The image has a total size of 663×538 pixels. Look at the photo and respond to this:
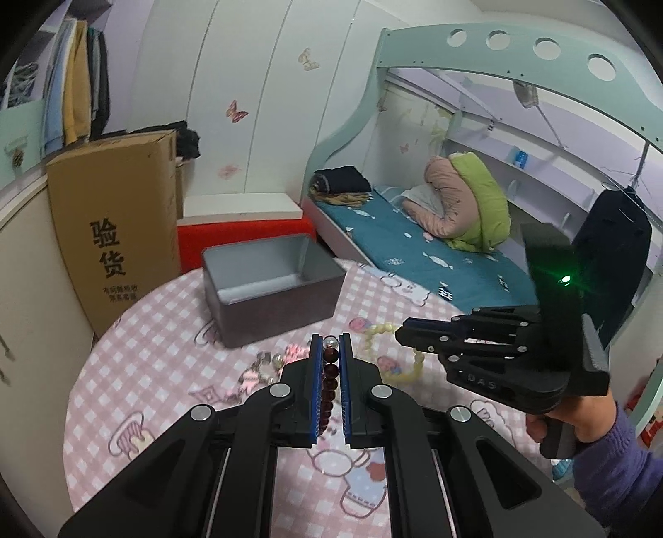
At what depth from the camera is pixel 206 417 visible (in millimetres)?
62

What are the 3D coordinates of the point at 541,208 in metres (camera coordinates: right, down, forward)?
(1.395, -0.464, 1.249)

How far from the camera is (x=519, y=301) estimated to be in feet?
3.580

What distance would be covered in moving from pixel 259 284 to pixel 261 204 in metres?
1.130

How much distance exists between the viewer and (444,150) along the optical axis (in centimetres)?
187.8

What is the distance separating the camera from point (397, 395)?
0.074 meters

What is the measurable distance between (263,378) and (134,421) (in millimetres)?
139

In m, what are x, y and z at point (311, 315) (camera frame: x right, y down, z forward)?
(-0.024, 0.043, 0.294)

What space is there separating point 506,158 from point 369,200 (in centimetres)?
107.6

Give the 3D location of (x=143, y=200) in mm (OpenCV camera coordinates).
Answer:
(-571, -233, 591)

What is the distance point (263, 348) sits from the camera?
0.261m

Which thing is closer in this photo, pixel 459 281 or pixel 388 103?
pixel 459 281

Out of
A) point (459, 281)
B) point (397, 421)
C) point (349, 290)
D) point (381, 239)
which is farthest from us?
point (381, 239)

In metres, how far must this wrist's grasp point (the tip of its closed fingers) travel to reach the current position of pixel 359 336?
0.183

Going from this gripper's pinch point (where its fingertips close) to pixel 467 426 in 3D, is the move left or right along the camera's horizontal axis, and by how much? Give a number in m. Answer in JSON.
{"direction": "right", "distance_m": 0.039}

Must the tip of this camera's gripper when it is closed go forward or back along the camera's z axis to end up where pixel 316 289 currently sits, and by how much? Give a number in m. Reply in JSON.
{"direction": "forward", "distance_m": 0.140}

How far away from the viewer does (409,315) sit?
359mm

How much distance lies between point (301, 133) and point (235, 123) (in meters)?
0.407

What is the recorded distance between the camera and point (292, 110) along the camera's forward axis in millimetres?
1256

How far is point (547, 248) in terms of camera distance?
0.093 m

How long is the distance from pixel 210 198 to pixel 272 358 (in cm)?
133.9

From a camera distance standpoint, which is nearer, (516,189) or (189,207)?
(189,207)

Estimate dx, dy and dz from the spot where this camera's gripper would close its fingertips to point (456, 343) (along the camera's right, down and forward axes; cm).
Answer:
(9.3, 1.4, 4.1)

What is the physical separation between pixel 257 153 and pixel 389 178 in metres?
1.020

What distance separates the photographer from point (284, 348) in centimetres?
26.8

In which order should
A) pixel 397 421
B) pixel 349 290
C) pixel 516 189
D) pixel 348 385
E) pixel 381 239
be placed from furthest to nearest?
pixel 516 189 > pixel 381 239 > pixel 349 290 > pixel 348 385 > pixel 397 421

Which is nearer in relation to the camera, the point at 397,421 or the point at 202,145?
the point at 397,421
